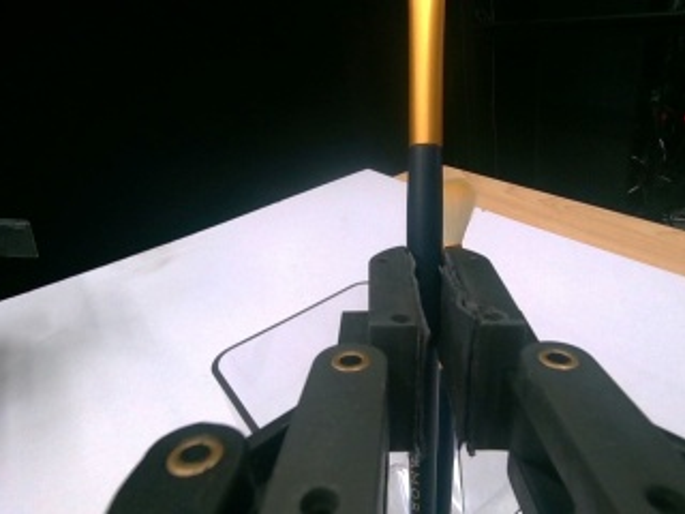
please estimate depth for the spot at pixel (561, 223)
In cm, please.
41.5
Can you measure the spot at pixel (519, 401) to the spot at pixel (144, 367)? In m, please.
0.298
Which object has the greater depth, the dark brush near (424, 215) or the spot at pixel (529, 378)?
dark brush near (424, 215)
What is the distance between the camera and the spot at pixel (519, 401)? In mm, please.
73
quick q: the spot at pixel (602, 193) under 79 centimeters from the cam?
no
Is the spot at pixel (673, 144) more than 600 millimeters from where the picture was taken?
yes
